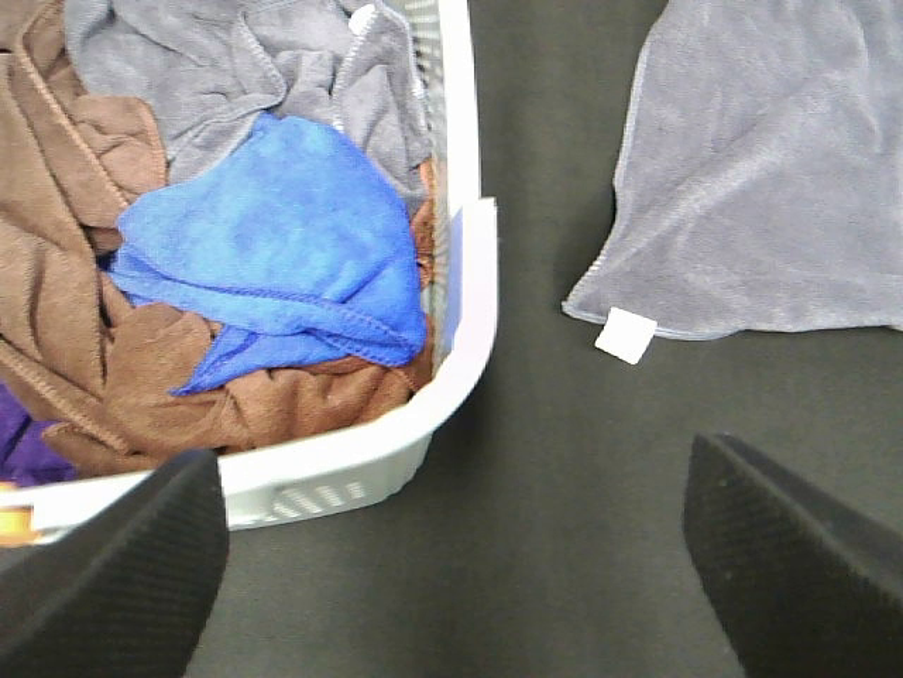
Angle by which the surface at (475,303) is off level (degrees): 5°
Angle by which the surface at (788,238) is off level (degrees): 1°
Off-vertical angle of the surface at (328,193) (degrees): 89°
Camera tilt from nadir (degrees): 20°
